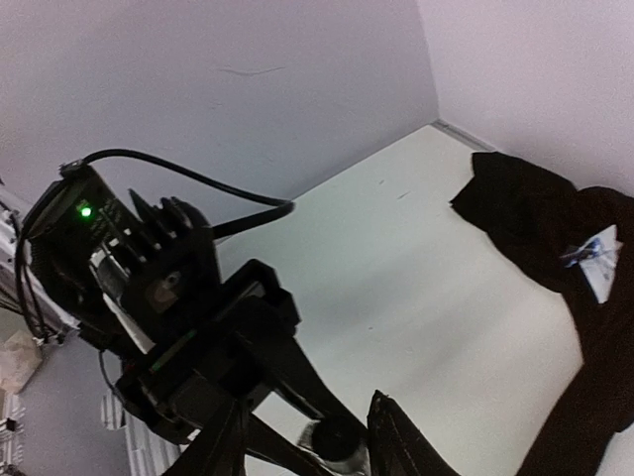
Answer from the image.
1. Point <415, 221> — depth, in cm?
55.1
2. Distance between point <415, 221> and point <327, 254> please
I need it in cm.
15.8
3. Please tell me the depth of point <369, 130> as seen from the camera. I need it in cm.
70.1
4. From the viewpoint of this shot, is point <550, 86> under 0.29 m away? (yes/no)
No
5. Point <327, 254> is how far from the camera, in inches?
22.5
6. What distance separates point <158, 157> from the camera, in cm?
55.9
